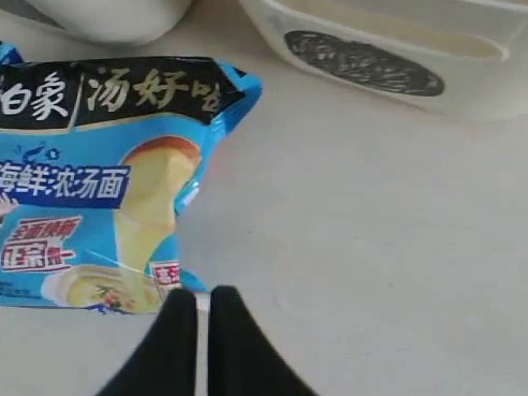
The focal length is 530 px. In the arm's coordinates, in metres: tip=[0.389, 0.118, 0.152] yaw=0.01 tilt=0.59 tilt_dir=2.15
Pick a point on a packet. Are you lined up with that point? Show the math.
Packet: at (90, 155)
Going straight down, the gripper lands at: (303, 287)
Offset right in the image: about -0.095 m
Offset up in the image: about 0.062 m
Image right, in the arm's axes = (cos(yaw), sin(yaw)) = (cos(0.01), sin(0.01)) = (1.000, 0.010)
Image up, in the arm's axes = (-sin(yaw), cos(yaw)) = (-0.010, 1.000)
Move = offset right * image right + offset up * image up = -0.095 * (1.000, 0.010) + 0.062 * (-0.010, 1.000) = (-0.096, 0.061) m
New position = tip + move = (0.389, 0.118) + (-0.096, 0.061) = (0.293, 0.179) m
Distance to move = sqrt((-0.096)^2 + 0.061^2) = 0.114 m
Lined up (within 0.02 m)? 0.114 >= 0.02, so no
